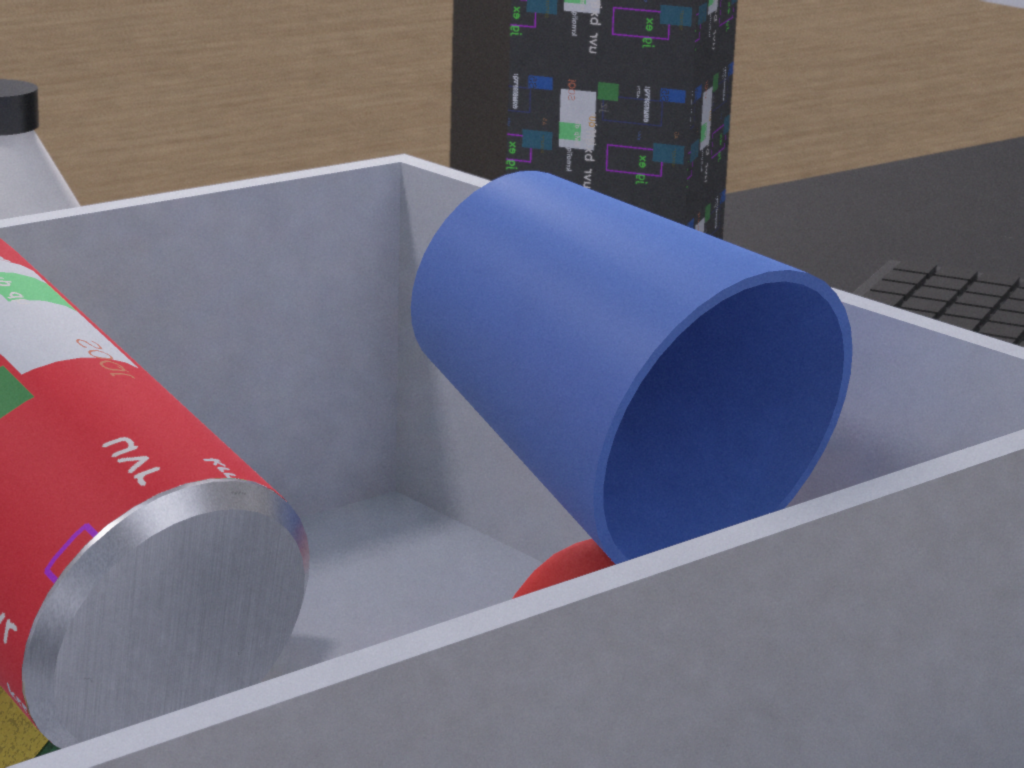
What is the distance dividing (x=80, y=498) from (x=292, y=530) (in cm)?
4.5

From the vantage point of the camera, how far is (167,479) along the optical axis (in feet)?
1.416

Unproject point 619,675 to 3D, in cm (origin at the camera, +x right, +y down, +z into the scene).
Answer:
(2.1, 5.6, 43.1)

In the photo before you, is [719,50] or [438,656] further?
[719,50]

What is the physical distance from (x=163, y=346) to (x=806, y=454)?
0.225 metres

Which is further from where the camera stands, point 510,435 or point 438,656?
point 510,435

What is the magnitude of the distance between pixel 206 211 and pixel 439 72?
409.1cm

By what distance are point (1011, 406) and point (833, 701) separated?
0.403 feet

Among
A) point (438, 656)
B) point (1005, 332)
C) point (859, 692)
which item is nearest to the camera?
point (438, 656)

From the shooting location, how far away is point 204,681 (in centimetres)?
45.6

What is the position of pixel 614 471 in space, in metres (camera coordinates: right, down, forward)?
(0.027, 0.023, 0.583)

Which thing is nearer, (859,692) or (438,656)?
(438,656)

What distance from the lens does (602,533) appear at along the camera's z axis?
52.9cm

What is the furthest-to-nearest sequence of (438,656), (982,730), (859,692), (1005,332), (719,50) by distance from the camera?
(1005,332) → (719,50) → (982,730) → (859,692) → (438,656)

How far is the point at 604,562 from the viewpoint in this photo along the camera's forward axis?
1.840 ft

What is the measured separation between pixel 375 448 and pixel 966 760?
29.8 cm

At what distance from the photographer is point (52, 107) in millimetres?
4306

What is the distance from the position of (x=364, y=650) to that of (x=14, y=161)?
397 millimetres

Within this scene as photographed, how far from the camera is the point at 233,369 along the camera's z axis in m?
0.720

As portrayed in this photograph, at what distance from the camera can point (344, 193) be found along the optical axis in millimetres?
730

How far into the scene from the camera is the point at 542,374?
0.532 m

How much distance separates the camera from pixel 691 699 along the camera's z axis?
0.448 meters

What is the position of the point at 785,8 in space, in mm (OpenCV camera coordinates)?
(687, -944, 5650)
